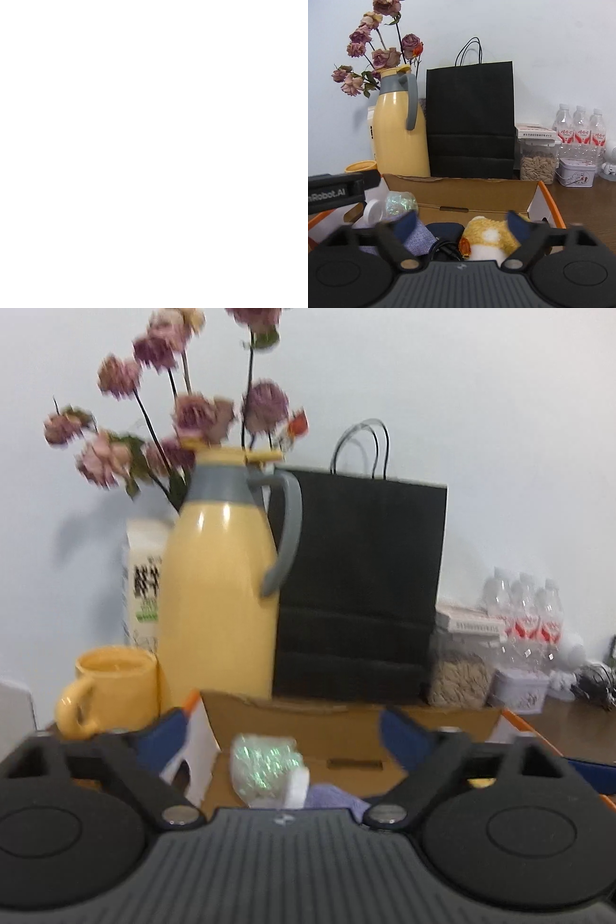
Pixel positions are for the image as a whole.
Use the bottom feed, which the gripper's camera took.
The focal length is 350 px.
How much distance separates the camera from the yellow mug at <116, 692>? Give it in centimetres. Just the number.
31.8
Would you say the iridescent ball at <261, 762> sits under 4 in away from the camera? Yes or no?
No
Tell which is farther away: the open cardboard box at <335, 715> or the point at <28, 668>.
point at <28, 668>
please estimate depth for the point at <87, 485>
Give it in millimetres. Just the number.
566
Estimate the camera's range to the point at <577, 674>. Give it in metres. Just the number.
0.590
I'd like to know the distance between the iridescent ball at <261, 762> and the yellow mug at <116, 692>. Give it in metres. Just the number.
0.175
